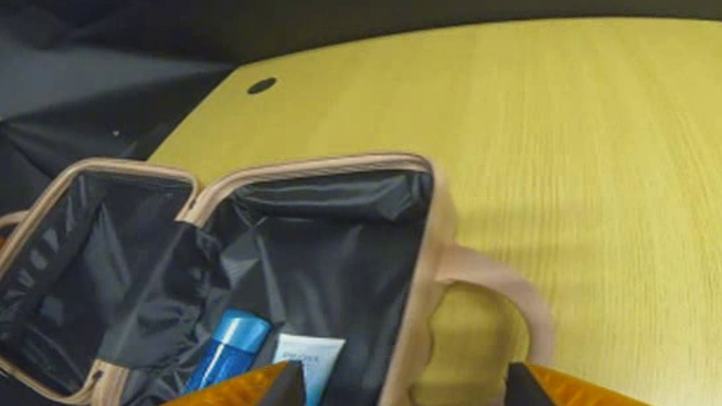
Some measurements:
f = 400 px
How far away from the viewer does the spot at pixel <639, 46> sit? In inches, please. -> 15.7 inches.
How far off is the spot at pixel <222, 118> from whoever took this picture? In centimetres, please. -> 63.9 centimetres.
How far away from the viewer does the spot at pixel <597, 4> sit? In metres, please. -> 0.461 metres.
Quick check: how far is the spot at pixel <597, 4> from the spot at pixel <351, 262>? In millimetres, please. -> 579 millimetres.
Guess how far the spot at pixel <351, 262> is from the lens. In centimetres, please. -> 30.5 centimetres.
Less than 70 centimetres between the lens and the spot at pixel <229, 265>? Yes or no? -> Yes.
